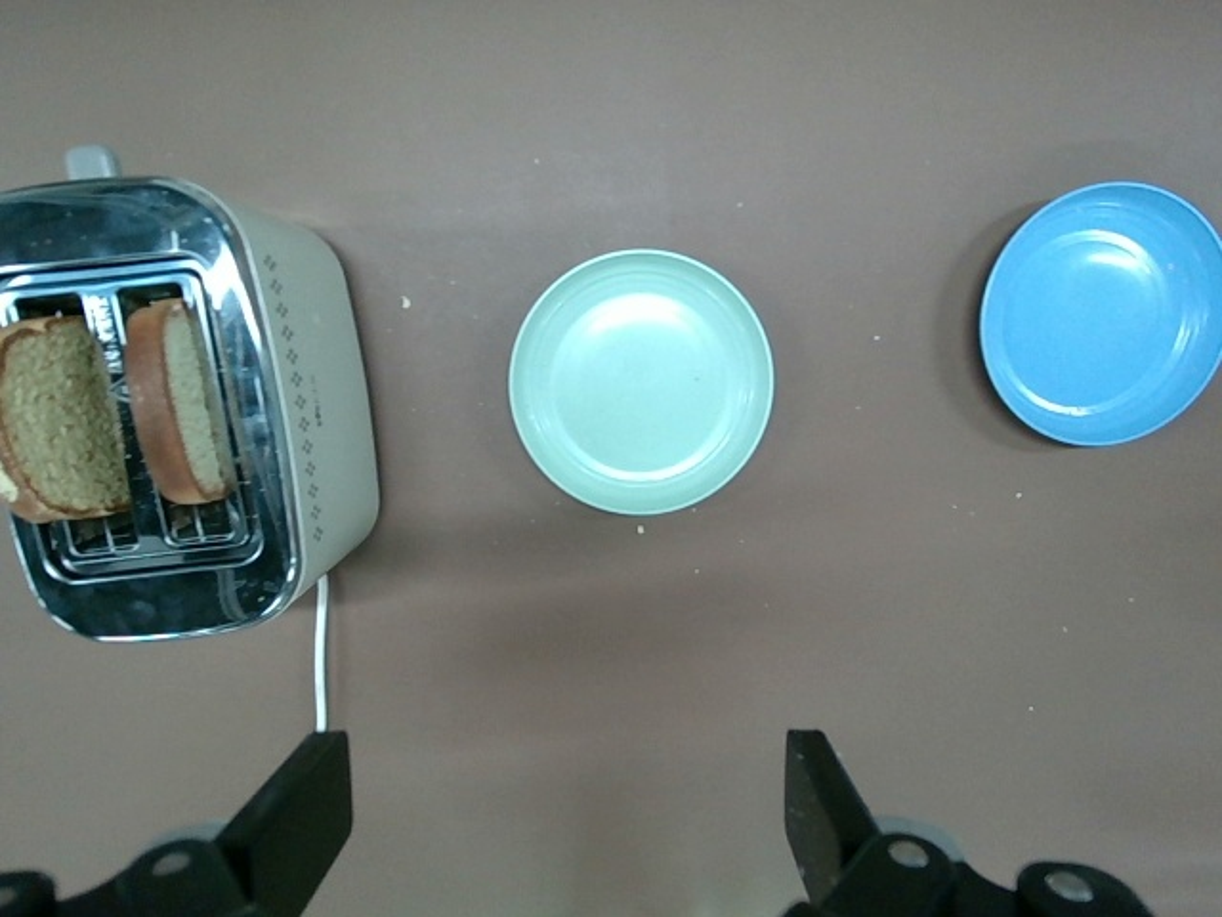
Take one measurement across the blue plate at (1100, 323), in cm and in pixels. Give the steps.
Real span ≈ 19.6 cm
Edge pixels: (1100, 184), (1100, 444)
Span in the image = 444 − 184 = 260 px
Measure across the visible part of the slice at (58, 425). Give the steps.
Real span ≈ 10.4 cm
Edge pixels: (48, 317), (67, 519)
Span in the image = √((67 − 48)² + (519 − 317)²) = 203 px
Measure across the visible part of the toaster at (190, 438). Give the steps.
Real span ≈ 24.3 cm
Edge pixels: (176, 181), (201, 633)
Span in the image = √((201 − 176)² + (633 − 181)²) = 453 px
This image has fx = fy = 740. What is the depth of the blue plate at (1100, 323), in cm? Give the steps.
Distance from the camera = focal length × real span ÷ span in the image = 740 × 19.6 ÷ 260 = 55.8 cm
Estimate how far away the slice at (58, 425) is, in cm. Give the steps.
Distance from the camera = focal length × real span ÷ span in the image = 740 × 10.4 ÷ 203 = 37.9 cm
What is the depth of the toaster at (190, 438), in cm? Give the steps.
Distance from the camera = focal length × real span ÷ span in the image = 740 × 24.3 ÷ 453 = 39.7 cm
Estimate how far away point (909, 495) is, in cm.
60.1
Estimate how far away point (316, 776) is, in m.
0.134
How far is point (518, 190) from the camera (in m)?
0.552
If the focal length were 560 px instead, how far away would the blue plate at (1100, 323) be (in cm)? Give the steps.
Distance from the camera = focal length × real span ÷ span in the image = 560 × 19.6 ÷ 260 = 42.2 cm
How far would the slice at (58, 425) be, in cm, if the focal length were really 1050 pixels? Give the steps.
Distance from the camera = focal length × real span ÷ span in the image = 1050 × 10.4 ÷ 203 = 53.8 cm
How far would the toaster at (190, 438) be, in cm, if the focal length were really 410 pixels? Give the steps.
Distance from the camera = focal length × real span ÷ span in the image = 410 × 24.3 ÷ 453 = 22.0 cm
